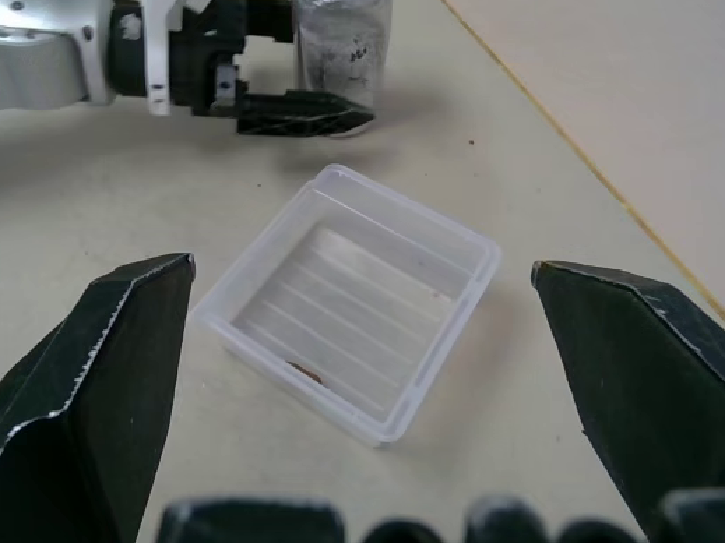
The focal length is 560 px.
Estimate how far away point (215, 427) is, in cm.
24.4
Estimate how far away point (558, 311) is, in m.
0.097
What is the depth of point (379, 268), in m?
0.289
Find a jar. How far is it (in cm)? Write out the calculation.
Pixel: (344, 6)
Edges: (292, 16), (391, 16)
Apparent size = 391 - 292 = 99 px
Physical size ≈ 5.6 cm
Distance from the camera = focal length × physical size / apparent size = 560 × 5.6 / 99 = 31.7 cm
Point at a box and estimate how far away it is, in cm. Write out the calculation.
Pixel: (349, 295)
Edges: (288, 387), (410, 199)
Apparent size = √((410 - 288)² + (387 - 199)²) = 224 px
Physical size ≈ 11.5 cm
Distance from the camera = focal length × physical size / apparent size = 560 × 11.5 / 224 = 28.8 cm
